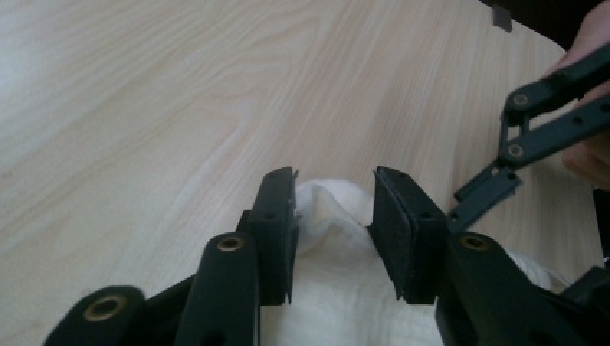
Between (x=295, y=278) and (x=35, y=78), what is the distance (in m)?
0.157

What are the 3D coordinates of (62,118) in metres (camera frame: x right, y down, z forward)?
(-0.113, -0.025, 0.144)

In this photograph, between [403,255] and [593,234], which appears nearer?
[403,255]

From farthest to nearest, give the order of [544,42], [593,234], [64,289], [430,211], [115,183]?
[544,42] → [593,234] → [115,183] → [64,289] → [430,211]

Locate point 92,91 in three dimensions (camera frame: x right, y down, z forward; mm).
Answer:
(-107, -41, 155)

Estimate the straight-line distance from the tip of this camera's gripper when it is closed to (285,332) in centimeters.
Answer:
5.8

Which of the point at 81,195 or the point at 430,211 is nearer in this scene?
the point at 430,211

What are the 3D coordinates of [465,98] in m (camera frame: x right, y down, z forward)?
(0.124, -0.058, 0.241)

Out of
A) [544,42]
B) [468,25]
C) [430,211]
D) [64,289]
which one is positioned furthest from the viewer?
[544,42]

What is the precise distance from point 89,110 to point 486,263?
17.2 centimetres

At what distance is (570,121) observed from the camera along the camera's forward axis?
4.84 inches

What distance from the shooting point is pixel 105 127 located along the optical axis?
0.147 meters

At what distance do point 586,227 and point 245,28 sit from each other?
0.263m

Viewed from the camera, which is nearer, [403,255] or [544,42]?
[403,255]

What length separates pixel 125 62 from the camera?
6.69 inches

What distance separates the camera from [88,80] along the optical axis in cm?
15.8

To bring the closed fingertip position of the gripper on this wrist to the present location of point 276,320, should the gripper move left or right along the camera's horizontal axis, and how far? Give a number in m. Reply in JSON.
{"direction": "left", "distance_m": 0.021}

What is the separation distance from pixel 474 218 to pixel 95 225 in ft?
0.516

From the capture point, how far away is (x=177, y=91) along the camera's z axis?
16.9 centimetres

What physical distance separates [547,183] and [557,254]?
5.5cm

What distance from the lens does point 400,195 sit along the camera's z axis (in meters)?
0.085

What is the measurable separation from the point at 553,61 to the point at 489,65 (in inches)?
3.91

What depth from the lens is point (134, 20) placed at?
0.618 ft

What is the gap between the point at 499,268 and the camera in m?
0.061

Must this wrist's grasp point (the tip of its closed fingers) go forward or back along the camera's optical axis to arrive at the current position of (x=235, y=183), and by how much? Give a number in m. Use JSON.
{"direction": "forward", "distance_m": 0.037}

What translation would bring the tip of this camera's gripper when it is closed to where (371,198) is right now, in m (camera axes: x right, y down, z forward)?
(0.025, 0.006, 0.051)

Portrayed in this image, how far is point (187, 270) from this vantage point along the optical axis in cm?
12.5
